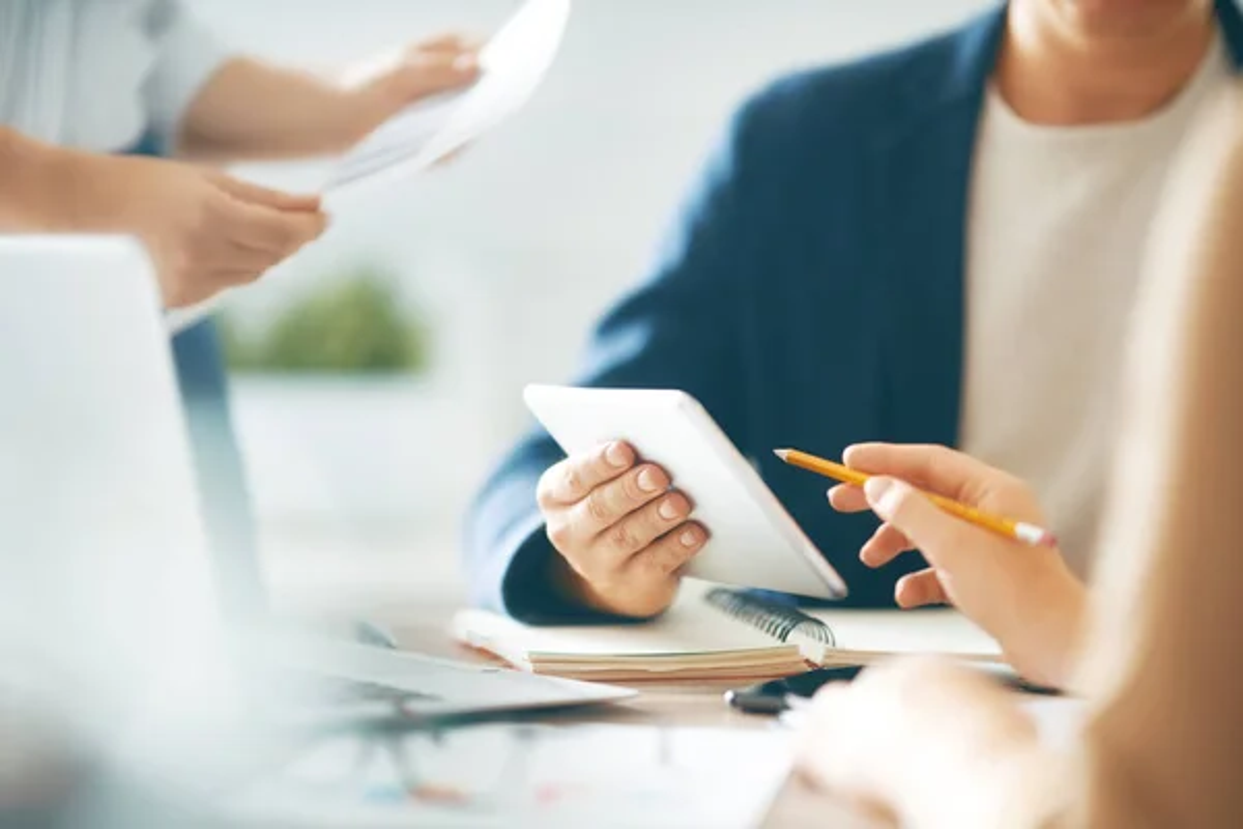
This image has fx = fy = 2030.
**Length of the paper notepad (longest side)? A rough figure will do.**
about 274 millimetres

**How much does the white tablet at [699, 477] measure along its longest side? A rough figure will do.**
about 188 millimetres

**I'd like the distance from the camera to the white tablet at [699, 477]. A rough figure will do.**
about 1003 millimetres

